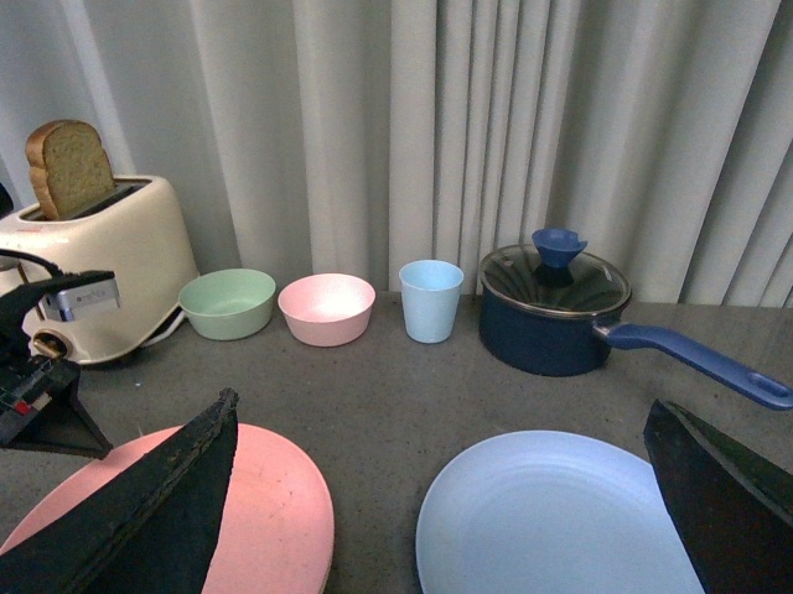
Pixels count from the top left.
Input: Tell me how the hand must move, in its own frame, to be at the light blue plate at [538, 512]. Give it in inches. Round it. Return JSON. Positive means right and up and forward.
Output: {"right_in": 4, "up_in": -11, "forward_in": 7}
